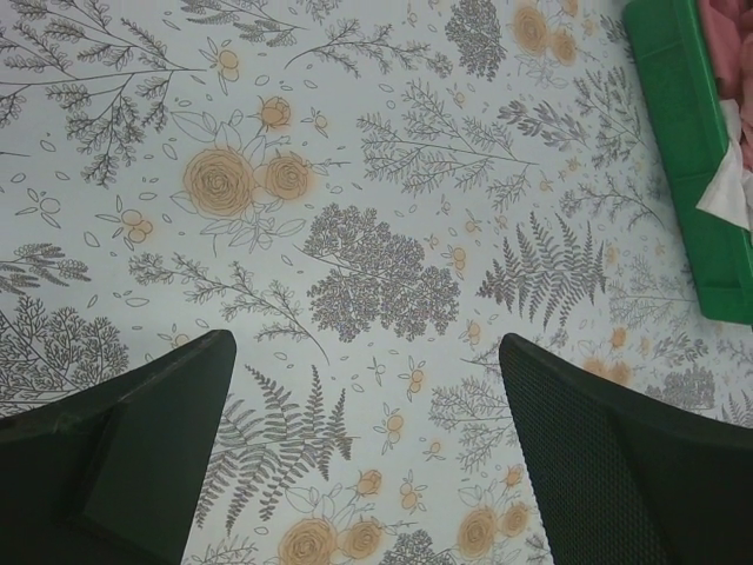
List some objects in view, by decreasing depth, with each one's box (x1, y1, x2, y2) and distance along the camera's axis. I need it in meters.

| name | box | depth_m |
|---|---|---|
| white cloth | [697, 100, 753, 231] | 0.413 |
| green plastic bin | [624, 0, 753, 325] | 0.404 |

